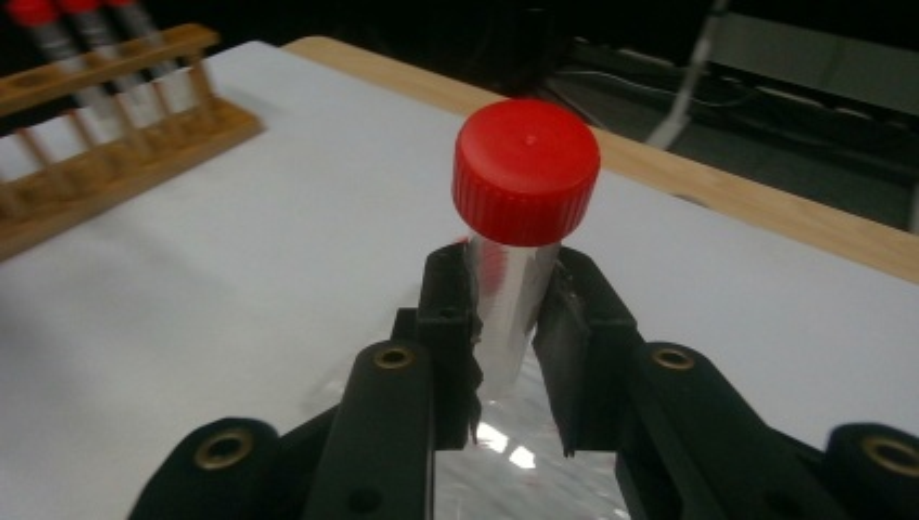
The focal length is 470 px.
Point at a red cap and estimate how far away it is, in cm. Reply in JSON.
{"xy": [527, 152], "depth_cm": 5.3}
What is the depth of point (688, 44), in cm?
189.3
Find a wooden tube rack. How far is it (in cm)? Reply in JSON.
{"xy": [81, 185], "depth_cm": 36.0}
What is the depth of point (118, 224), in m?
0.355
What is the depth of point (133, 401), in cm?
25.7
